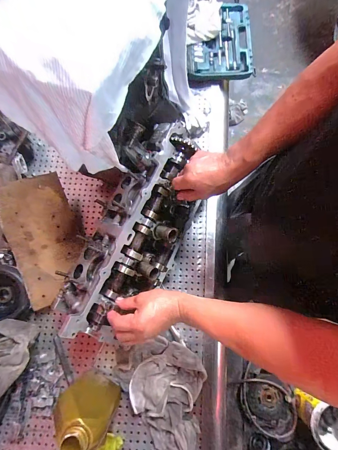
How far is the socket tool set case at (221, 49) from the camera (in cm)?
77.9
